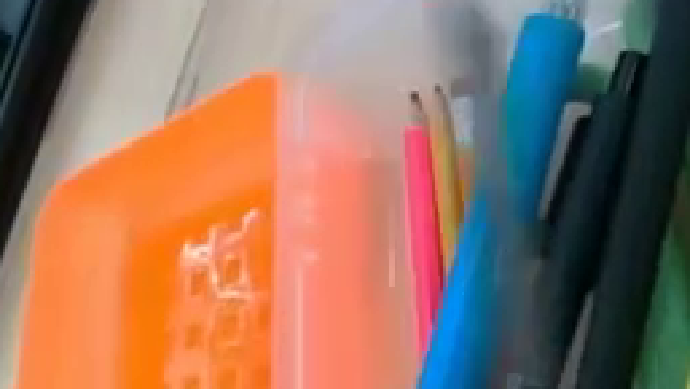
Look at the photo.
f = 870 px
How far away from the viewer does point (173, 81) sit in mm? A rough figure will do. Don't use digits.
Three hundred thirty-three millimetres
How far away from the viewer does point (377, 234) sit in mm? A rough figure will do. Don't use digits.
Two hundred nine millimetres
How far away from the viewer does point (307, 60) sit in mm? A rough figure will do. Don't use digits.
Two hundred twenty-five millimetres
